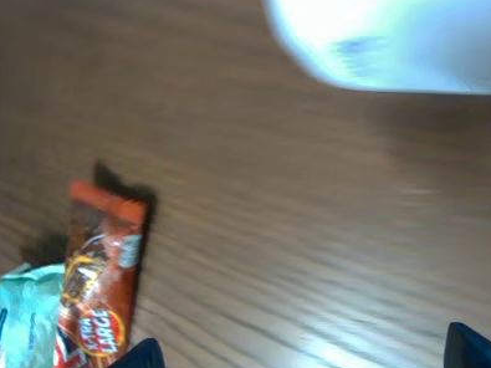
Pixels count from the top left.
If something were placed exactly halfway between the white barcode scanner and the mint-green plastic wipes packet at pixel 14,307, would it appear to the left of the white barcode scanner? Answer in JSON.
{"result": "yes"}

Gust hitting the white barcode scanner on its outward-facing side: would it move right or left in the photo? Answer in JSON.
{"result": "left"}

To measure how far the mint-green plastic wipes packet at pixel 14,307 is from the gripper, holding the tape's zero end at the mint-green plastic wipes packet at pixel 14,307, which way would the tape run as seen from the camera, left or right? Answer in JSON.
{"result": "right"}

